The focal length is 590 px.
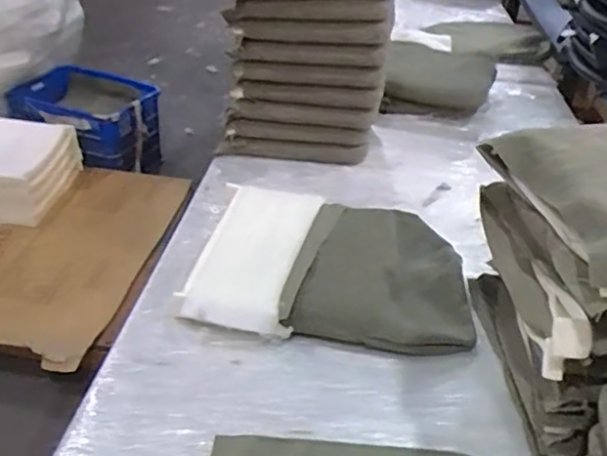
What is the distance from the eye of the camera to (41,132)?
95.86 inches

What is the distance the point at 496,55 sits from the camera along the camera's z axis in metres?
2.682

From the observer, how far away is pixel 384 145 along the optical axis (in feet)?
6.273

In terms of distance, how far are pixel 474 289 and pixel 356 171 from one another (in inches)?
21.87

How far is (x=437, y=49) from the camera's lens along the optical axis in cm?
246.3

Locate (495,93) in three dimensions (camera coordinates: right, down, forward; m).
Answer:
(0.701, -0.494, 2.197)

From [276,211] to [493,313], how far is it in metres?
0.550

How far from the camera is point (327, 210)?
1.462 m

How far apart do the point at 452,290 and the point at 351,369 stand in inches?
12.74

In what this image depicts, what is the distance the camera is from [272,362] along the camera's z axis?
3.655ft

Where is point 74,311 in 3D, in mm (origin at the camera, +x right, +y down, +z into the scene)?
(-740, 272, 1901)

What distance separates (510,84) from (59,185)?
185.1 cm

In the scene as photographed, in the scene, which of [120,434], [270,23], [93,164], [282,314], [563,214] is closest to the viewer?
[563,214]

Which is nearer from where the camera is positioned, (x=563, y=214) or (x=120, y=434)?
(x=563, y=214)

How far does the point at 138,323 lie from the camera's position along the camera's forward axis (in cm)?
119.4

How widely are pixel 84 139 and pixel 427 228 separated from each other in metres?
1.793

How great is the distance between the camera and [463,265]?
1.355 meters

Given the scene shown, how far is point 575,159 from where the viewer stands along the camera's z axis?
0.977 metres

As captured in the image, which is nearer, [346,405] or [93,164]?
[346,405]

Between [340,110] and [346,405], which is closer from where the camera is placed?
[346,405]

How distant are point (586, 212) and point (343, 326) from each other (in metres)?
0.503

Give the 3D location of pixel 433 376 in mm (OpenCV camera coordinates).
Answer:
(245, 280, 1122)

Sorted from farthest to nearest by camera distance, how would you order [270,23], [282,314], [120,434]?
[270,23] → [282,314] → [120,434]
